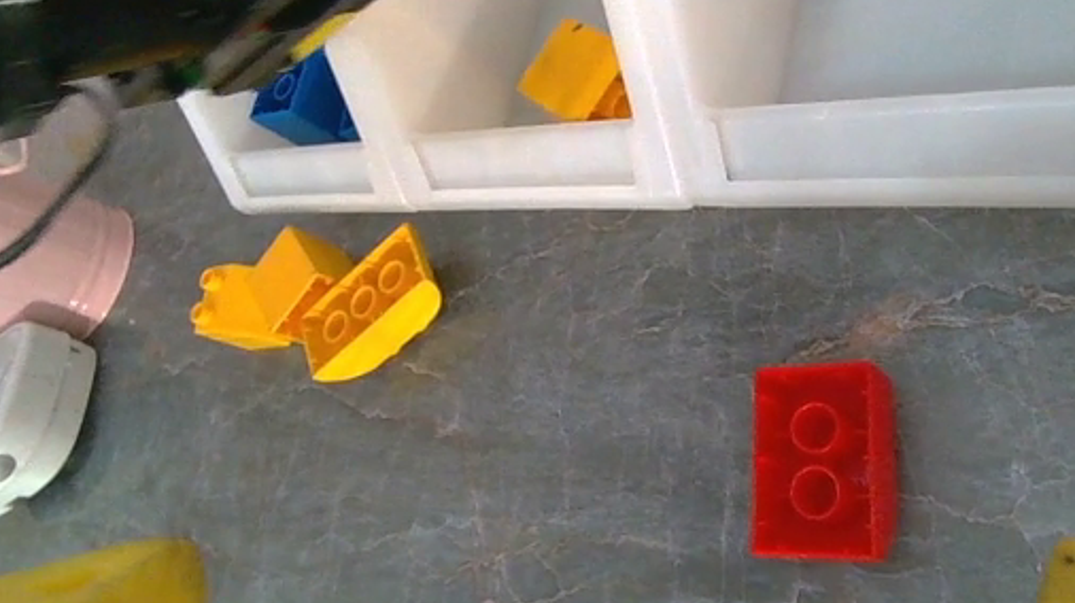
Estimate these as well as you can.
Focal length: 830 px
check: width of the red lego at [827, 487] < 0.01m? No
